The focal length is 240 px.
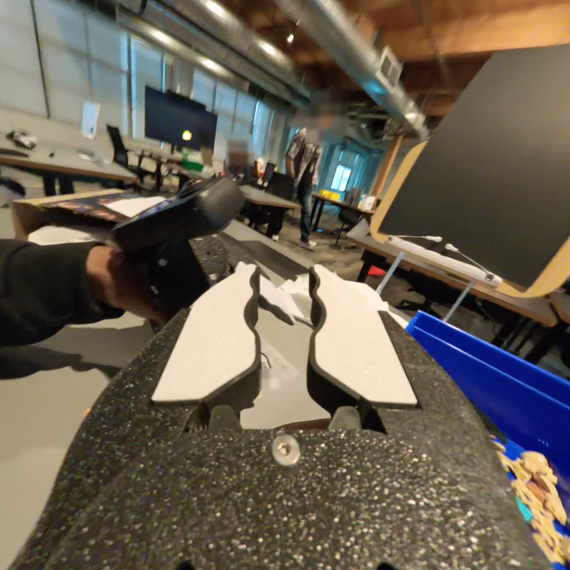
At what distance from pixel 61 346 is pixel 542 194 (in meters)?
0.710

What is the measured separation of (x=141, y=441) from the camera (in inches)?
2.13

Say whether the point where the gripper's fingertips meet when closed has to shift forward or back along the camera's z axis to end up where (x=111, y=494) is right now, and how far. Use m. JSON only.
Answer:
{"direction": "back", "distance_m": 0.101}

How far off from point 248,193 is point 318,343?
2900 millimetres

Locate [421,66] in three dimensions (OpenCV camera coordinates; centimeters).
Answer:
(260.7, -418.7, 458.0)

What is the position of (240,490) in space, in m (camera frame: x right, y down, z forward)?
(-0.008, 0.038, 0.044)

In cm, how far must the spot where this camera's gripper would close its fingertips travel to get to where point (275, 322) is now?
27.9

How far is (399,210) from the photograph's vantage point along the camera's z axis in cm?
53.6

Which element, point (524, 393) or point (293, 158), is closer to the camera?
point (524, 393)

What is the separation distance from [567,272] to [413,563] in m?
0.518

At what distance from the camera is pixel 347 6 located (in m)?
3.162

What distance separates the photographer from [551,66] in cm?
42.8

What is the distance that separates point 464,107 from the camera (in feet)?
1.609

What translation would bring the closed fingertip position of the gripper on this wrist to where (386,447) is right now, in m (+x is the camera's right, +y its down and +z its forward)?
(0.022, 0.044, -0.094)

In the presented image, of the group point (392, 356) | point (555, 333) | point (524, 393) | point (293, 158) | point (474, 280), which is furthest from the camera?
point (293, 158)

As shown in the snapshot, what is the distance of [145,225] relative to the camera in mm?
167

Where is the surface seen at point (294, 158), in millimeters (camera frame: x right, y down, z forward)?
(127, -1769, 3358)

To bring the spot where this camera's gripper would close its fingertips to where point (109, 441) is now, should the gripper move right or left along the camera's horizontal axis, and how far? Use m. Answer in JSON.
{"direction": "left", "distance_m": 0.039}

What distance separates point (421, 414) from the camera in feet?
0.198

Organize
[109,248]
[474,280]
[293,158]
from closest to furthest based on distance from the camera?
[109,248], [474,280], [293,158]

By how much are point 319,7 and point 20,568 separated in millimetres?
4024

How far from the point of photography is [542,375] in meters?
0.278

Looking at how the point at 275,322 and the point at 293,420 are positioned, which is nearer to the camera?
the point at 293,420

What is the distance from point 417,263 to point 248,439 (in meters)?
1.803

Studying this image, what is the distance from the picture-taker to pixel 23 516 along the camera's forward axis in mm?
153

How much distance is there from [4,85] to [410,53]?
7.036 m

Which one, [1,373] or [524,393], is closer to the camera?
[1,373]
